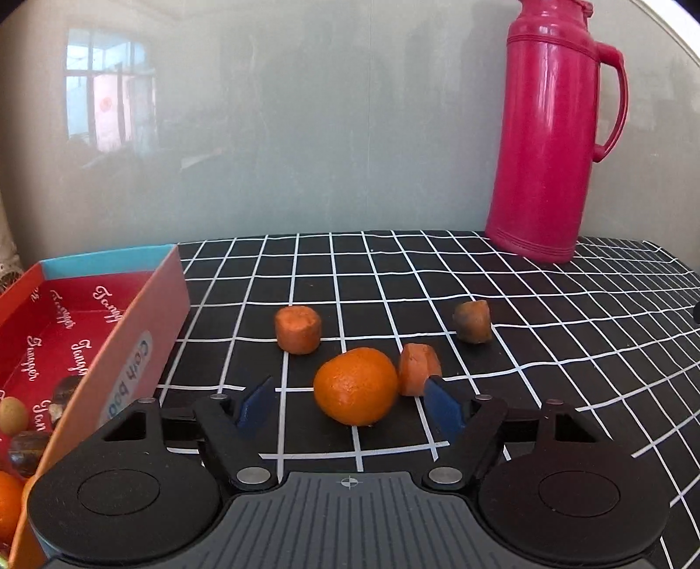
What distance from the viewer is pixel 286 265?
12.64 inches

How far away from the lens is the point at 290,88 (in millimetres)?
334

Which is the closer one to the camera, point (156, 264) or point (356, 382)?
point (356, 382)

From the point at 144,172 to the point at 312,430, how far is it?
40.7 cm

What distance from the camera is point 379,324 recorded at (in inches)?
9.65

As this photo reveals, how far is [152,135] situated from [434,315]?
1.347ft

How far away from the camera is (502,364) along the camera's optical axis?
8.11 inches

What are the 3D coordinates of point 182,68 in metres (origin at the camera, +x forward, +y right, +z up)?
(0.295, -0.212, 0.296)

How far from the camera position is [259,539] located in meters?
0.042

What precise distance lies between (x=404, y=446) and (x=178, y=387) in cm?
14.0

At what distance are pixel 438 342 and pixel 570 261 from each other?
27.8 cm

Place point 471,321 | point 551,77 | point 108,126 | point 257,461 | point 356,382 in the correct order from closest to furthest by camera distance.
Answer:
point 257,461
point 356,382
point 471,321
point 551,77
point 108,126

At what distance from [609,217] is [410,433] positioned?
598mm

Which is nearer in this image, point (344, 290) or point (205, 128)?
point (344, 290)

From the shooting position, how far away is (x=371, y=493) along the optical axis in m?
0.056

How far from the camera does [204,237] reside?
0.419 metres

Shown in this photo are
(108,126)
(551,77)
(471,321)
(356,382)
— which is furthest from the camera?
(108,126)

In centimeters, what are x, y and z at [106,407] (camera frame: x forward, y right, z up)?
(11.6, -11.3, -4.9)

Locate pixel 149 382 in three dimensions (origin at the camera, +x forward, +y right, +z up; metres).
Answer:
(0.166, -0.120, -0.049)

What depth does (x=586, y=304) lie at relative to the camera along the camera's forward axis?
273 millimetres

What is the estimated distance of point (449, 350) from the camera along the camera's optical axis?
0.220 meters

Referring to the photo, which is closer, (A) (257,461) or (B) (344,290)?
(A) (257,461)

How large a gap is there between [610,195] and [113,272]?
28.99 inches
